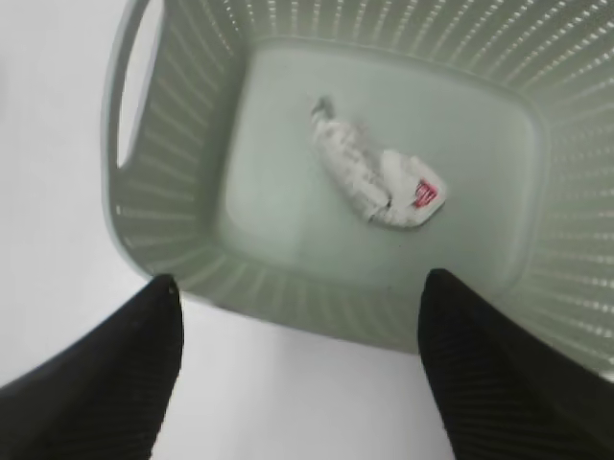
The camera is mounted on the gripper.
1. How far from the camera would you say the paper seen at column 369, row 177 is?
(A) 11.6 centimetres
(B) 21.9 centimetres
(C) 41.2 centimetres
(B)
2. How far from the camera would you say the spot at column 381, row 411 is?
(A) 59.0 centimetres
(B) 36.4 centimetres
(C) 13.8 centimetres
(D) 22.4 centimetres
(D)
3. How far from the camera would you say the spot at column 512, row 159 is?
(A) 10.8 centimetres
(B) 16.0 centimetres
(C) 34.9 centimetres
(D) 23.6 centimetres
(D)
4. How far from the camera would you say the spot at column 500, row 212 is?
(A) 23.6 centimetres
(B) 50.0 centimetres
(A)
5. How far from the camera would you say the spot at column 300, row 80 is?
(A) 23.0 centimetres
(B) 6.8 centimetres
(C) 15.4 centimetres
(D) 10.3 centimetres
(A)
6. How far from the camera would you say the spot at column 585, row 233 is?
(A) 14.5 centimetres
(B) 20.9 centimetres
(B)
